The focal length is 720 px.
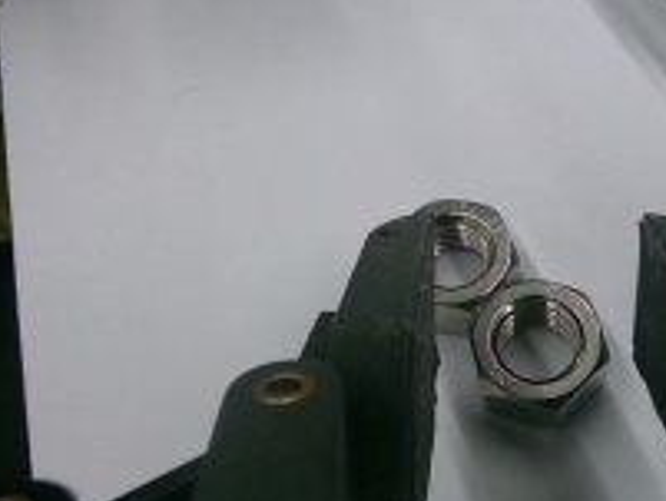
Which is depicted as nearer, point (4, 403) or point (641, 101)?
point (641, 101)

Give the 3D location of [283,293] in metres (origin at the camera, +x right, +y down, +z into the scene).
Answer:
(-0.009, 0.008, 0.141)

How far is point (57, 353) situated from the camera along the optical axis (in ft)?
0.48

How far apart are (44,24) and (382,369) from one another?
16.5 centimetres

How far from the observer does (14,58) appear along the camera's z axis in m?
0.19

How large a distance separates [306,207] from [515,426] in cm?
6.1

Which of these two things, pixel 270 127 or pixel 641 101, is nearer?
pixel 641 101

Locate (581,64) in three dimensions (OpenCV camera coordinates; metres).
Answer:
(0.055, -0.041, 0.151)

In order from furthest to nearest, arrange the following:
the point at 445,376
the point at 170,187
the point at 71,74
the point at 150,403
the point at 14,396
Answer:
the point at 14,396
the point at 71,74
the point at 170,187
the point at 150,403
the point at 445,376

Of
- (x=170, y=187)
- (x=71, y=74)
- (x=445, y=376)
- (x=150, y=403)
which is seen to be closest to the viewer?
(x=445, y=376)

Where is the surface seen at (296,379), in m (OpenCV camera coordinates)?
(-0.003, 0.012, 0.069)

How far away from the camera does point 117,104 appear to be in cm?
17.8

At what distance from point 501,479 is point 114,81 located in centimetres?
12.9

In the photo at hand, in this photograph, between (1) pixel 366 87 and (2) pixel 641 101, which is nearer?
(2) pixel 641 101

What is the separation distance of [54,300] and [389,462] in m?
0.10

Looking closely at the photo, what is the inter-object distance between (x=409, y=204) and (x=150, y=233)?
5.3cm

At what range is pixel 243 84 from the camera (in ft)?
0.56

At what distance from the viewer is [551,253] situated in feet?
0.43

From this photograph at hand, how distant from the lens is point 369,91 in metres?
0.16

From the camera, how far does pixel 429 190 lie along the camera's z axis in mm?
144

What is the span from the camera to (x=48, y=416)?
0.14 meters

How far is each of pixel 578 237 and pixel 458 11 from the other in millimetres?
68

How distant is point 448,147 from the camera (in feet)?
0.49
